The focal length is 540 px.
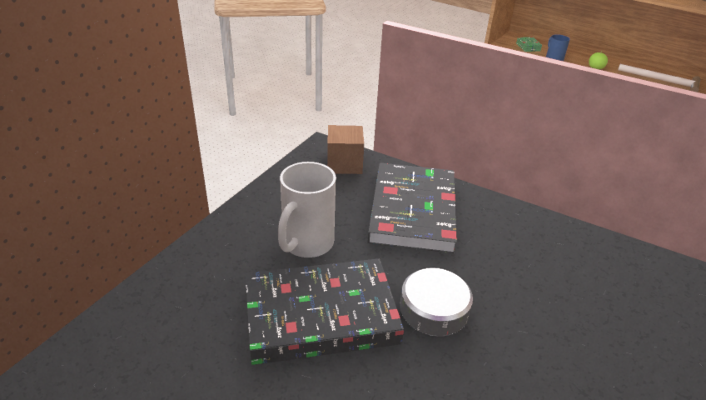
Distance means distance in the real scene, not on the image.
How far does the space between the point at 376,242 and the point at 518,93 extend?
19.34 inches

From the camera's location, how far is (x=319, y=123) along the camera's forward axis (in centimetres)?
235.0

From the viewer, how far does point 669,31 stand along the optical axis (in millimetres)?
2080

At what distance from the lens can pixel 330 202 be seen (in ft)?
2.309

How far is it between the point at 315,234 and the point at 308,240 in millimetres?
13

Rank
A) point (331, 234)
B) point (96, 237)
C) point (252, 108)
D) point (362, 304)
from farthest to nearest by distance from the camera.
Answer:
point (252, 108), point (96, 237), point (331, 234), point (362, 304)

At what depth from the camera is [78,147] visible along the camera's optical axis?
3.110ft

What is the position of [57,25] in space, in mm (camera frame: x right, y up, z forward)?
(-457, 269, 840)

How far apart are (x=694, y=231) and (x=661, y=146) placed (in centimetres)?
18.6

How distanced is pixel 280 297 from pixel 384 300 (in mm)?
124

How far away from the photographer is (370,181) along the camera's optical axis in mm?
889

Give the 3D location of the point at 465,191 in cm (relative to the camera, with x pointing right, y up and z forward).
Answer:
(18.2, 1.4, 87.7)

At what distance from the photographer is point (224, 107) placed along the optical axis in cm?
243.5

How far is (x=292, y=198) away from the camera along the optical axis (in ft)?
2.246

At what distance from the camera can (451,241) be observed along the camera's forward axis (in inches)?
29.39

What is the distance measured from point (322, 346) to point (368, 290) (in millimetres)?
93

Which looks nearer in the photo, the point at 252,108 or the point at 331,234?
the point at 331,234

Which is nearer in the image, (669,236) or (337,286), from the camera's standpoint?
(337,286)

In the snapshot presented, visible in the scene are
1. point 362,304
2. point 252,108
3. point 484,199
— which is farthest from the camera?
point 252,108

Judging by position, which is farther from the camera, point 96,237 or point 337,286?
point 96,237

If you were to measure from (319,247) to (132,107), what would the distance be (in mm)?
526

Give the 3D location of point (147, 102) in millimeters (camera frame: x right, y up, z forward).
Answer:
(-397, 188, 1052)

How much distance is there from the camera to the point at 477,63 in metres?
1.072
